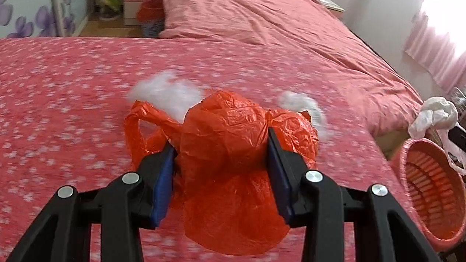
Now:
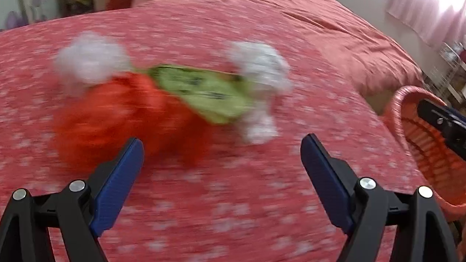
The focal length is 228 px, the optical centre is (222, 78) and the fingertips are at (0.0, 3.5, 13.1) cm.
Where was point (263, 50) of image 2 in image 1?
[307, 103]
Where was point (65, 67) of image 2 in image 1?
[143, 101]
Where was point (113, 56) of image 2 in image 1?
[192, 100]
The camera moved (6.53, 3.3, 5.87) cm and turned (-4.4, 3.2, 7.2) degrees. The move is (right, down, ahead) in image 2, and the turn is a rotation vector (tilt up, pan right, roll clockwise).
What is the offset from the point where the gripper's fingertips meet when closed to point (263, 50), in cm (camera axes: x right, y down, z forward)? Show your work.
Match in image 1: (307, 103)
Lens distortion: too large to triangulate
Estimated depth ≈ 27.8 cm
Right of the camera = (x - centre x) * depth / focal length = (263 - 222) * 27.8 / 228 = 5.0 cm
Down from the camera = (y - centre y) * depth / focal length = (50 - 78) * 27.8 / 228 = -3.4 cm
From the fingertips = (right, down, depth) - fingertips = (5.0, -3.4, 27.8) - (0.0, 3.5, 13.1) = (5.0, -6.9, 14.7) cm
Is that point where the fingertips would close? no
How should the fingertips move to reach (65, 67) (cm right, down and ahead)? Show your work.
Match in image 1: (143, 101)
Lens distortion: too large to triangulate
Estimated depth ≈ 20.5 cm
Right of the camera ≈ -17.1 cm
Down from the camera ≈ -1.1 cm
From the fingertips = (right, down, depth) - fingertips = (-17.1, -1.1, 20.5) - (0.0, 3.5, 13.1) = (-17.1, -4.6, 7.4) cm
Is that point where the fingertips would close? no
